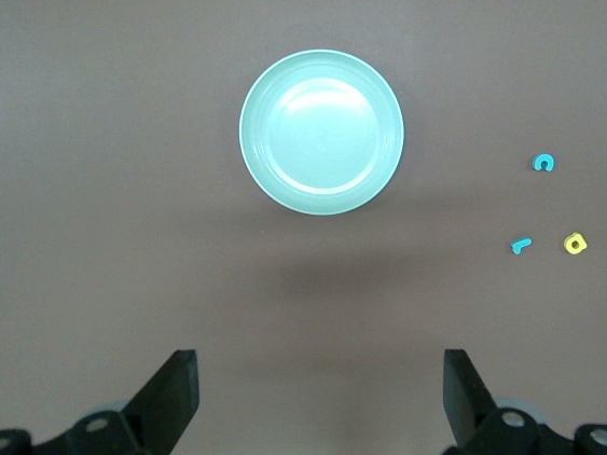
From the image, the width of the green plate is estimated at 19.6 cm.
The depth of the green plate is 52.2 cm.
